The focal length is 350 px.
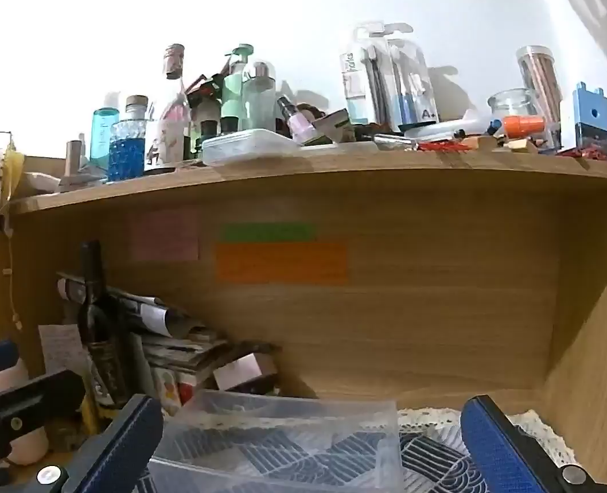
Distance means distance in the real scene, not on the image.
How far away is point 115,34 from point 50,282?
539 mm

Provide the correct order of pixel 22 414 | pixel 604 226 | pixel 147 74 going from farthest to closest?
pixel 147 74
pixel 604 226
pixel 22 414

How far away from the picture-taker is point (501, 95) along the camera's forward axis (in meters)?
0.324

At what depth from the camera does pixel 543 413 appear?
0.391 meters

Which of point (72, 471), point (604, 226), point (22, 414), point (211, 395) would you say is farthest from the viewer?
point (211, 395)

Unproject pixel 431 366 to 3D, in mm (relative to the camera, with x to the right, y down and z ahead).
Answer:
(186, 170, 471)

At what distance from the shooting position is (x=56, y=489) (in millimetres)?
50

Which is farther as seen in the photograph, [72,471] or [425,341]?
[425,341]

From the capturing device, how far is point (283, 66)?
0.515 m

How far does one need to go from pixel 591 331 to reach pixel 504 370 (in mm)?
166

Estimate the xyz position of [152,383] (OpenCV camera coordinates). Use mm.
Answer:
(-217, 187, 445)

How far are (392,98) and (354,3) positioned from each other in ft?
0.717

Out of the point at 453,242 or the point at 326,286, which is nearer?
the point at 453,242

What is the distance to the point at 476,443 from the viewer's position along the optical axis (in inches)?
3.43

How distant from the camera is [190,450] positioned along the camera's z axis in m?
0.383

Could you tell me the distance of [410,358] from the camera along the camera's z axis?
478 mm

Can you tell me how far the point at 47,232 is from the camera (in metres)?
0.463

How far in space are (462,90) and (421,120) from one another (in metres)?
0.108

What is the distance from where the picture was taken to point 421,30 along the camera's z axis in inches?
17.98

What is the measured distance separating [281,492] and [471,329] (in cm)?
34.2

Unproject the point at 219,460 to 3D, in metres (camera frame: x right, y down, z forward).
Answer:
(-0.107, 0.261, 0.373)

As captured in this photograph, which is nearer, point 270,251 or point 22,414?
point 22,414

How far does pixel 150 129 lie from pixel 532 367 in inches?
23.41
